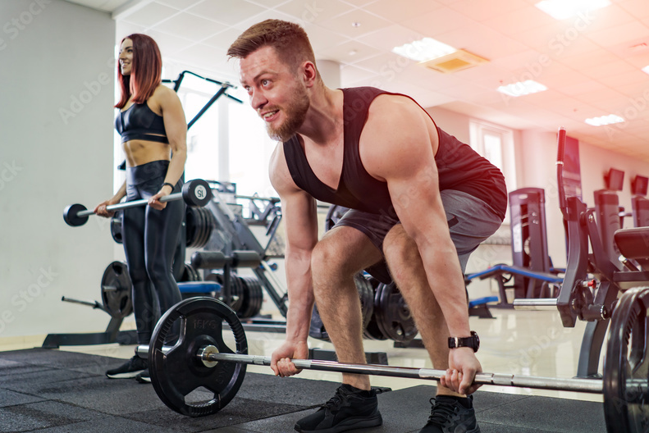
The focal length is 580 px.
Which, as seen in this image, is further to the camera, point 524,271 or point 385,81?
point 385,81

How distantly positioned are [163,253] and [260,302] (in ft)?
5.73

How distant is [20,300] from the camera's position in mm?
4061

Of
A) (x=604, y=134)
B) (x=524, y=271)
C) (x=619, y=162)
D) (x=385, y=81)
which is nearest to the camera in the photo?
(x=524, y=271)

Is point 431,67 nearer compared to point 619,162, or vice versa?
point 431,67

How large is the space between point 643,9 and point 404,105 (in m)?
4.51

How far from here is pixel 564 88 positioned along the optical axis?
6892 mm

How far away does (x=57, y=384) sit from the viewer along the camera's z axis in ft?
7.39

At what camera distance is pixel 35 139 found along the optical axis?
4213 mm

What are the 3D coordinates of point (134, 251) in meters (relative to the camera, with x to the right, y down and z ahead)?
(-0.77, 0.14, 2.33)

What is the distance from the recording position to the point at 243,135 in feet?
21.4

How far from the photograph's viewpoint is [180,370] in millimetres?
1585

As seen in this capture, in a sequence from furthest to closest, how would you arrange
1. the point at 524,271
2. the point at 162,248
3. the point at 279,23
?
1. the point at 524,271
2. the point at 162,248
3. the point at 279,23

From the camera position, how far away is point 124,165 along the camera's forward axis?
103 inches

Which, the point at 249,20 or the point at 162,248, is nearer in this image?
the point at 162,248

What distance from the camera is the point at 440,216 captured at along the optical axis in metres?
1.26

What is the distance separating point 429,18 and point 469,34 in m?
0.55

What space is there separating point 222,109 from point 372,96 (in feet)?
16.6

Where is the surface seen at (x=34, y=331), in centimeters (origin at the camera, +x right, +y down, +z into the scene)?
(-207, 82, 411)

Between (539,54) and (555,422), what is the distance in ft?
16.6

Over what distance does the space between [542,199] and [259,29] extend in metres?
5.60

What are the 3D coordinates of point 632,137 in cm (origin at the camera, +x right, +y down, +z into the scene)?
(511, -132, 961)

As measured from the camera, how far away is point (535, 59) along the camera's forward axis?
5.92 meters
